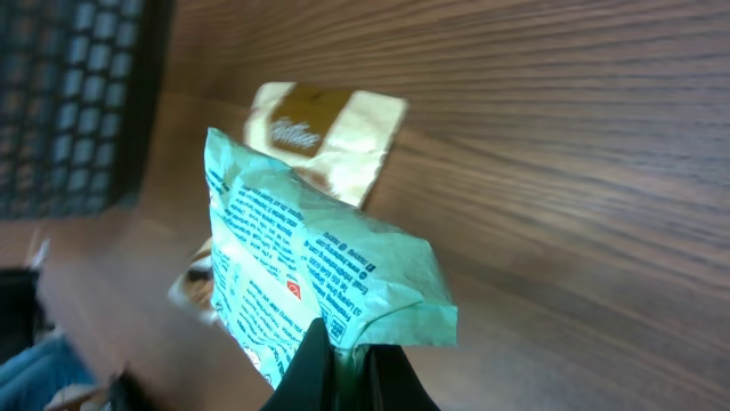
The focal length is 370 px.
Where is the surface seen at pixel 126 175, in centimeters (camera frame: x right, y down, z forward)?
(-30.5, -3.7, 47.4)

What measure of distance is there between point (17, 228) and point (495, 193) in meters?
0.842

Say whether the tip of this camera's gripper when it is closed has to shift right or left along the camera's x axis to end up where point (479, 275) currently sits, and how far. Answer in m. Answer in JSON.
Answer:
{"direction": "right", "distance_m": 0.073}

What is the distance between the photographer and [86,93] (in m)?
0.413

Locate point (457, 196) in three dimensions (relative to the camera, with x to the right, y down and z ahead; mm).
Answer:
(62, -4, 239)

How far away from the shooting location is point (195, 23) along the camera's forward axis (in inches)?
17.55

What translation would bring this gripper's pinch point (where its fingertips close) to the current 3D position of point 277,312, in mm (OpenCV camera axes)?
(-25, -2, 17)

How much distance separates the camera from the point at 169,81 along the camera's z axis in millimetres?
472

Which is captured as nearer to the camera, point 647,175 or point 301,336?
point 301,336

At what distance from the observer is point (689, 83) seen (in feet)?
0.579

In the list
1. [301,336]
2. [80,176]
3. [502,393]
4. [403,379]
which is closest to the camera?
[403,379]

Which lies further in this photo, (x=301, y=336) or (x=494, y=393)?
(x=494, y=393)

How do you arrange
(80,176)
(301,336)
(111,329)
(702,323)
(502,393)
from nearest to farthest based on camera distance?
(301,336)
(702,323)
(502,393)
(80,176)
(111,329)

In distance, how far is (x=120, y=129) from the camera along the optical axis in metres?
0.453

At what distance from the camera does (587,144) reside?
7.83 inches

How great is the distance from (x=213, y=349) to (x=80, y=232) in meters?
0.412

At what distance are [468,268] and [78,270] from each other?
0.662 metres

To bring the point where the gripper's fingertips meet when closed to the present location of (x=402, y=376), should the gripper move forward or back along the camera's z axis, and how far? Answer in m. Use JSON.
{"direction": "back", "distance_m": 0.030}

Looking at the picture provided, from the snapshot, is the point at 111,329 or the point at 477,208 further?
the point at 111,329

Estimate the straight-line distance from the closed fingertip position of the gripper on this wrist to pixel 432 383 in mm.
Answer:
172

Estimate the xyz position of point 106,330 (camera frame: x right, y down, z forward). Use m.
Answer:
(-0.369, 0.184, 0.529)

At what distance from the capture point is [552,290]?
0.667 ft

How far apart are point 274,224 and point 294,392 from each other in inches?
2.18

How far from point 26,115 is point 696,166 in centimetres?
54.4

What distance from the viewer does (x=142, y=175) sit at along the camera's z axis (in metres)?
0.492

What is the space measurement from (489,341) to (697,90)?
6.56 inches

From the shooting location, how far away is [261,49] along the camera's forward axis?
0.367 metres
